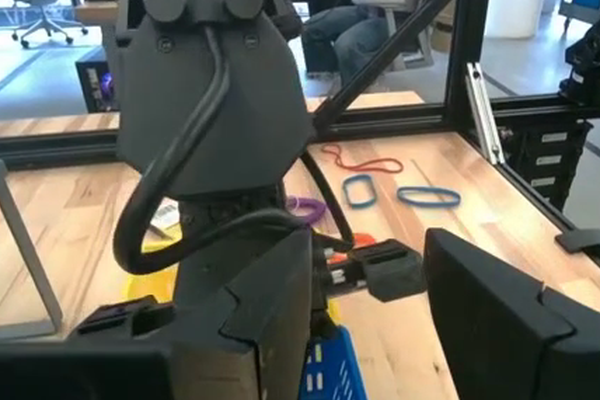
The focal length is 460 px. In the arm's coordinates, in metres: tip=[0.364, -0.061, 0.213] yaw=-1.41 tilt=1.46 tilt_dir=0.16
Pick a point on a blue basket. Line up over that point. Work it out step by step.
Blue basket: at (331, 392)
Where the gripper would land: below the picture
Gap right in the picture ≈ -0.014 m
Gap up in the picture ≈ 0.119 m
Picture right, in the arm's axes = (cos(yaw), sin(yaw)) = (cos(-1.41), sin(-1.41)) = (0.160, -0.987)
Picture up, in the arm's axes = (-sin(yaw), cos(yaw)) = (0.987, 0.160)
Move = gap right × picture right + gap up × picture up = -0.014 × (0.160, -0.987) + 0.119 × (0.987, 0.160) = (0.115, 0.033) m
Goal = tip + move = (0.364, -0.061) + (0.115, 0.033) = (0.479, -0.028) m
Length of the move = √(0.115² + 0.033²) = 0.120 m
Already lined up (within 0.02 m)? 0.120 ≥ 0.02, so no
